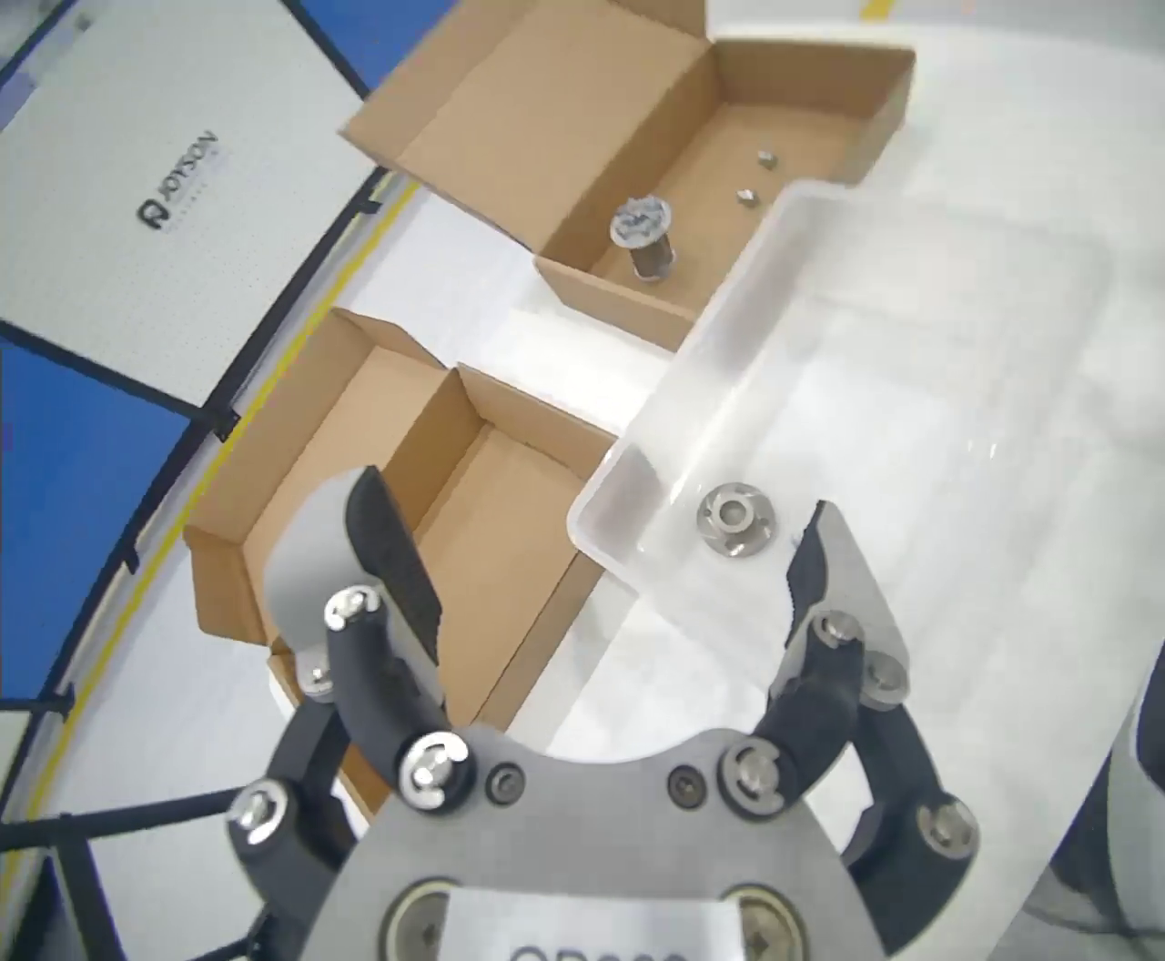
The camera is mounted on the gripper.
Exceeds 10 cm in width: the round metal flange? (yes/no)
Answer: No.
